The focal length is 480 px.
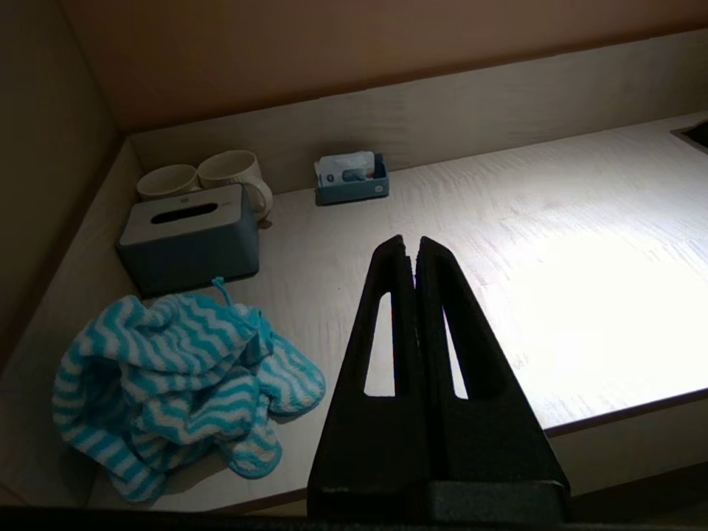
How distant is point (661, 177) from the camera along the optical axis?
71.5cm

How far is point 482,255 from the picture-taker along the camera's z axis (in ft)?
2.065

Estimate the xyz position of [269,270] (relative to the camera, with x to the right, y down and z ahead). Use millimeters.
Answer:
(-115, 7, 665)

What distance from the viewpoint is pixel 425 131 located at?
0.800 meters

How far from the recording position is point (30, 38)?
1.746ft

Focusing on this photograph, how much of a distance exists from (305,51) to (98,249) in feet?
1.321

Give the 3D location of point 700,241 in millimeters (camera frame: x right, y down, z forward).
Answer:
(446, -31, 595)

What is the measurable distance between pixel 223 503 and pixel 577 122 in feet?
2.647

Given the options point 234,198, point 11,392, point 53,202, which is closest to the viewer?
point 11,392

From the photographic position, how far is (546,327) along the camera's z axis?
52.0cm

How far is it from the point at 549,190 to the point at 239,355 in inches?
20.80

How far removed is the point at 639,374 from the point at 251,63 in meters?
0.641

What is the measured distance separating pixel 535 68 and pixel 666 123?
28.8 centimetres

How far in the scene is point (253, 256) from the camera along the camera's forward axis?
0.642m

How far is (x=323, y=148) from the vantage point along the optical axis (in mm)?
788

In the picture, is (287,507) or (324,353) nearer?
(287,507)

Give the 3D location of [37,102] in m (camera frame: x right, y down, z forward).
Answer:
(-0.340, -0.176, 0.522)

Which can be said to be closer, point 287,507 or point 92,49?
point 287,507

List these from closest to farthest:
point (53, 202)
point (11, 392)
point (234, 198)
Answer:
point (11, 392) < point (53, 202) < point (234, 198)

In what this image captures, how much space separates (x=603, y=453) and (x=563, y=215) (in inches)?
13.11

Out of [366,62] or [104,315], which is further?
[366,62]

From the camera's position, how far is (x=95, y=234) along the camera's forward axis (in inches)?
21.83

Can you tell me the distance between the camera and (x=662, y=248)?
0.595m
